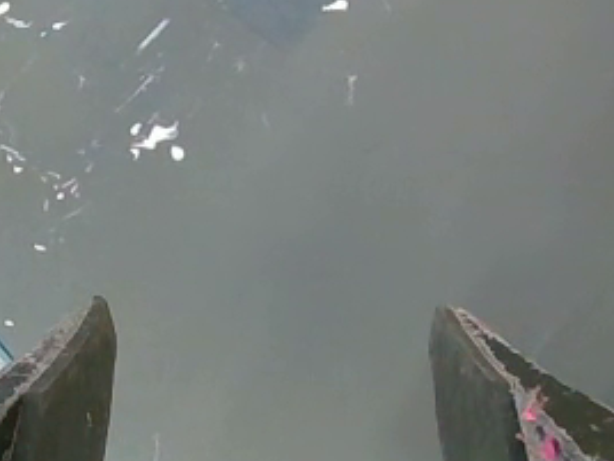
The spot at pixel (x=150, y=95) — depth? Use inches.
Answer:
10.9 in
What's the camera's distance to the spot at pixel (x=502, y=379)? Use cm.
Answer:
11.0 cm
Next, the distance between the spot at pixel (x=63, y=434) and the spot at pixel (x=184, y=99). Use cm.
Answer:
17.4 cm
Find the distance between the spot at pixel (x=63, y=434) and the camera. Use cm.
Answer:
11.3 cm
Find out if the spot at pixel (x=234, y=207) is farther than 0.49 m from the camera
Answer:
Nope
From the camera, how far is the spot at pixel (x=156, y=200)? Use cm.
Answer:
26.7 cm
